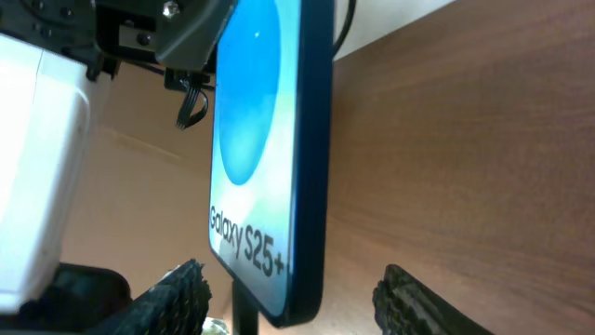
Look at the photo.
Question: What is the distance between the camera and the phone?
[A] 18 millimeters
[B] 65 millimeters
[C] 34 millimeters
Answer: B

Question: What's the image-vertical offset of the phone from the gripper's line in the wrist camera?
[A] 52 millimeters down
[B] 52 millimeters up
Answer: B

Question: Tell me the sideways distance I'd have to cover to line up with the phone. Answer in mm.
Answer: 5 millimeters left.

